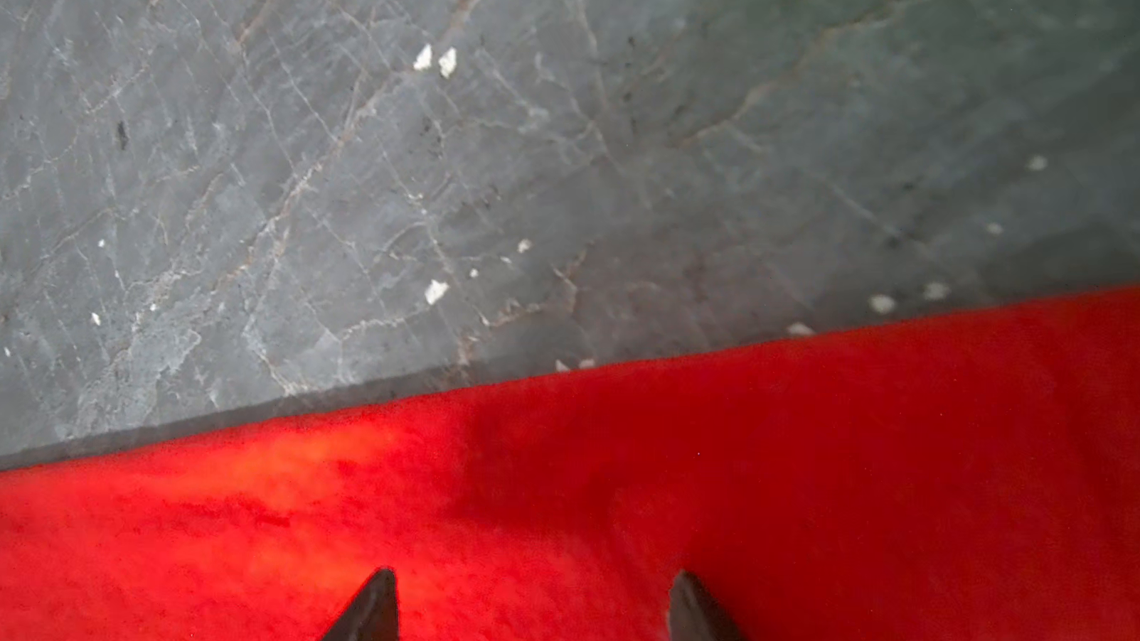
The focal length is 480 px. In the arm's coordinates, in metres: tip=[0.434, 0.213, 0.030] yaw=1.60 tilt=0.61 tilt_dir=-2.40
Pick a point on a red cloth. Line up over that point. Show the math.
Red cloth: pixel (951, 501)
Spot straight below the gripper: (555, 562)
Offset right in the image: about 0.069 m
Offset up in the image: about 0.022 m
Image right, in the arm's axes = (cos(yaw), sin(yaw)) = (cos(1.60), sin(1.60)) = (-0.029, 1.000)
Image up, in the arm's axes = (-sin(yaw), cos(yaw)) = (-1.000, -0.029)
Move = offset right * image right + offset up * image up = 0.069 * (-0.029, 1.000) + 0.022 * (-1.000, -0.029) = (-0.024, 0.068) m
New position = tip + move = (0.434, 0.213) + (-0.024, 0.068) = (0.410, 0.281) m
Length of the move = sqrt((-0.024)^2 + 0.068^2) = 0.072 m
Already lined up (within 0.02 m)? 0.072 >= 0.02, so no
